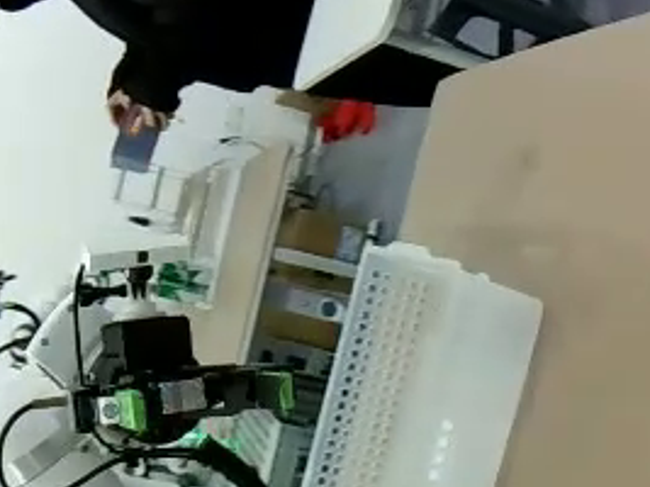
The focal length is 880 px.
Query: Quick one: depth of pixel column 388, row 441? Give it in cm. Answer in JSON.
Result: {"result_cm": 76.5}
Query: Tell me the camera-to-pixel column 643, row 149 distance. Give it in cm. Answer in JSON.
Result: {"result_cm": 52.6}
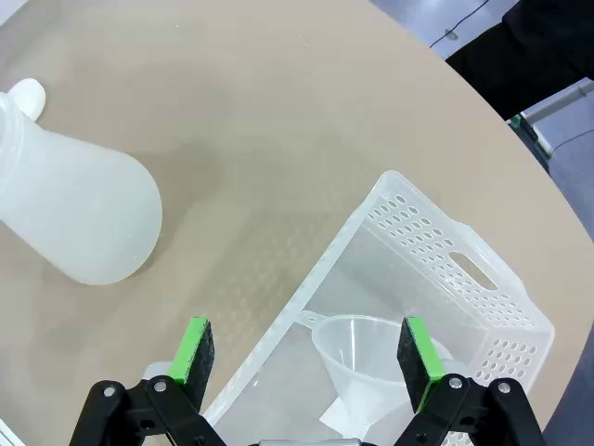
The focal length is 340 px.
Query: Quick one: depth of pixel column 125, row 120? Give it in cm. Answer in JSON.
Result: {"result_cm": 25.4}
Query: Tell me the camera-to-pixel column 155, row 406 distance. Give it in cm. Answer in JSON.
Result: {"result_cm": 7.9}
